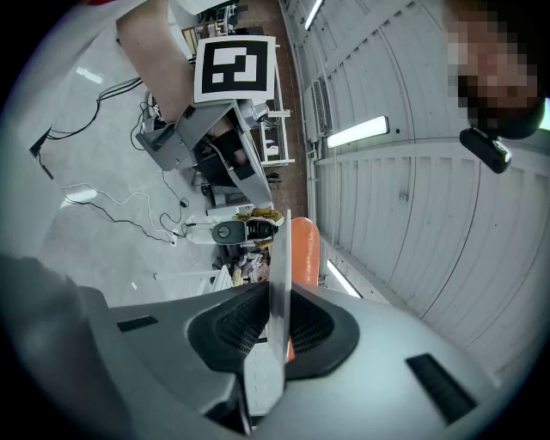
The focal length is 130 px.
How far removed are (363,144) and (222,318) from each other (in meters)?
2.413

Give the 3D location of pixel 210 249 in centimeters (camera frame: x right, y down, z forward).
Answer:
(-135.8, 64.8, 248.7)

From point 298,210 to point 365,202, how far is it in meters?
1.780

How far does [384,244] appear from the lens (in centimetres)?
153.4

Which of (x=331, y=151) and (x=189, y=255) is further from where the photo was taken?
(x=331, y=151)

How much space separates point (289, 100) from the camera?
2604 mm

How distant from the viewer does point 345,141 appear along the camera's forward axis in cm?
154.2

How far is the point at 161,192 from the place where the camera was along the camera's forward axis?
1.250 meters

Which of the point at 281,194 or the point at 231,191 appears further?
the point at 281,194

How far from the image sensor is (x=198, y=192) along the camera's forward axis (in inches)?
90.40

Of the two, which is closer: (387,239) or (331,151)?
(387,239)

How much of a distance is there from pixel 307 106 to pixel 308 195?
7.072 ft

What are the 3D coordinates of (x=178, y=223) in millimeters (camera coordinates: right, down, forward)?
(-1342, 75, 1546)

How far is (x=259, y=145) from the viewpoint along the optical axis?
2766 mm

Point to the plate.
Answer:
(278, 283)

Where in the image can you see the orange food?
(305, 252)

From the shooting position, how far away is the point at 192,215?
1.959 m

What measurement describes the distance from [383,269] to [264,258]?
234.6 cm

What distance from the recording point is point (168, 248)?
4.125 feet
